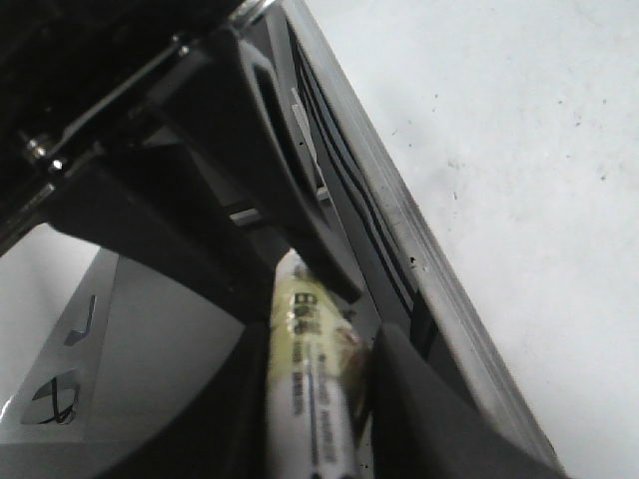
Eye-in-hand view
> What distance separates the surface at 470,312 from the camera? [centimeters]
22.8 centimeters
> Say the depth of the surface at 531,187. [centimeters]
21.8 centimeters
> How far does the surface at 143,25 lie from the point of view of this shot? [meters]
0.103 meters
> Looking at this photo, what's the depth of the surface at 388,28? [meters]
0.310 meters
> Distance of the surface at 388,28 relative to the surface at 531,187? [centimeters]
15.1 centimeters
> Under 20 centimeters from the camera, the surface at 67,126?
Yes
